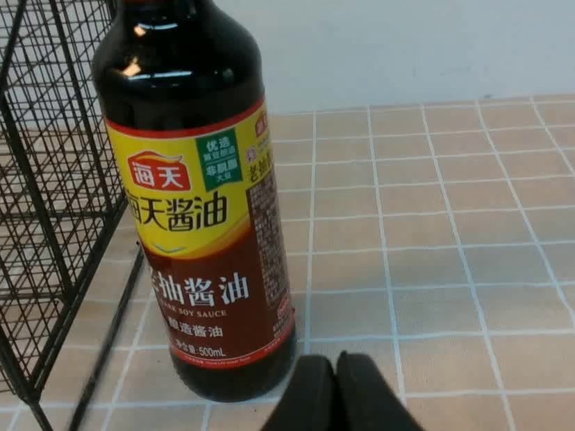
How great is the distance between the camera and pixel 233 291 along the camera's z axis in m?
0.285

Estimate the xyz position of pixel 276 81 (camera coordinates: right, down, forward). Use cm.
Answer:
(-1.1, -12.9, 61.5)

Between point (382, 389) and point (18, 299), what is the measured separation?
1.096ft

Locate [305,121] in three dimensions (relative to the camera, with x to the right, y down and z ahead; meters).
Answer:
(0.017, -0.090, 0.605)

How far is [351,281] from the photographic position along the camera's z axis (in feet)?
1.312

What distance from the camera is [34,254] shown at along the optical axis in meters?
0.425

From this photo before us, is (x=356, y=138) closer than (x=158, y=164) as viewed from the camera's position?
No

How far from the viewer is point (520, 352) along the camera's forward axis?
33.5cm

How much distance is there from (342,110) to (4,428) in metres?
0.412

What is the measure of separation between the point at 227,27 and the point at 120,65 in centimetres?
4.3

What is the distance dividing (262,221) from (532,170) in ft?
0.970

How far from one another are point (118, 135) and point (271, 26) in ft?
1.216

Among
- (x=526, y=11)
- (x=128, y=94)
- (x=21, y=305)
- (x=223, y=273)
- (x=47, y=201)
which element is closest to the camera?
(x=128, y=94)

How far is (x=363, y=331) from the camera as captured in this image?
0.361 m

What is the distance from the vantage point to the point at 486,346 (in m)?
0.341

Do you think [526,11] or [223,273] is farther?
[526,11]

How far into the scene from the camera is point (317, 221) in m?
0.462

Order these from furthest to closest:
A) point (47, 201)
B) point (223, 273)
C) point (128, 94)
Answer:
point (47, 201), point (223, 273), point (128, 94)

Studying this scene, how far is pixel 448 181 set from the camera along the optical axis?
488 mm

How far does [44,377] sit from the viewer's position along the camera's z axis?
1.025 ft

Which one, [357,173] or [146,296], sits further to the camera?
[357,173]

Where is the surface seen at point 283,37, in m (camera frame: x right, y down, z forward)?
(-0.003, -0.164, 0.591)

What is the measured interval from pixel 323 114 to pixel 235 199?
0.371 meters
